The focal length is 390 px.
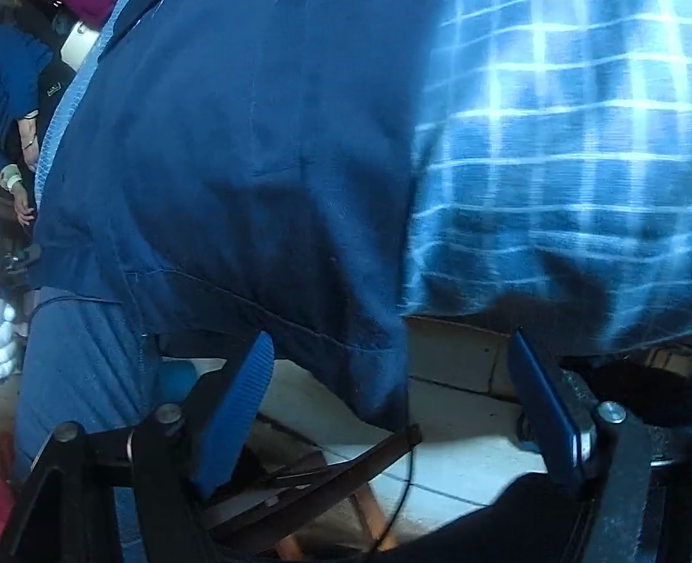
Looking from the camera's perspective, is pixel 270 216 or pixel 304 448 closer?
pixel 270 216

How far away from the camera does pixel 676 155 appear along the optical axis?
66 mm

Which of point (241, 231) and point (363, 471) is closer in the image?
point (241, 231)

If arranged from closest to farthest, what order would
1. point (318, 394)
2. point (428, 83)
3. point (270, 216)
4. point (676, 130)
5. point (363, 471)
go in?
point (676, 130), point (428, 83), point (270, 216), point (363, 471), point (318, 394)

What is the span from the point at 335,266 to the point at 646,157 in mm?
103

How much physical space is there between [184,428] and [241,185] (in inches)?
4.13

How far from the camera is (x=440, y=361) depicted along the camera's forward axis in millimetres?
661

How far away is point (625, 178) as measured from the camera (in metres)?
0.077

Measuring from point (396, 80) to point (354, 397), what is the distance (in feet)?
0.422

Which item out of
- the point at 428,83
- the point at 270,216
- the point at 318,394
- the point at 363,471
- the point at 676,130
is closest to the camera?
the point at 676,130

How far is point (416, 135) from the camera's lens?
105mm

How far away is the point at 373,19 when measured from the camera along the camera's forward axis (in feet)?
0.374

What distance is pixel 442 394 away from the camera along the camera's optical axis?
25.76 inches

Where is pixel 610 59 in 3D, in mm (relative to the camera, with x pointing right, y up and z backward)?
(69, 59, -72)

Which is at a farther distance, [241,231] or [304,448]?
[304,448]

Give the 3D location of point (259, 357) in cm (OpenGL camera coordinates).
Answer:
(-2.4, -2.1, -10.3)

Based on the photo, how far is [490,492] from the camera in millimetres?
593

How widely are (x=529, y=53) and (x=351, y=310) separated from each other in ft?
0.340

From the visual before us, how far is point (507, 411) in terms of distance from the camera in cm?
58.9

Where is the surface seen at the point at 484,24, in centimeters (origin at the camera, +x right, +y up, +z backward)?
(4.0, 7.8, -9.3)

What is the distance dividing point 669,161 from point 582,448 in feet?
0.237

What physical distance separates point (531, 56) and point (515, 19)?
0.63 inches

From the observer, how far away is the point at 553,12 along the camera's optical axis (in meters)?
0.081
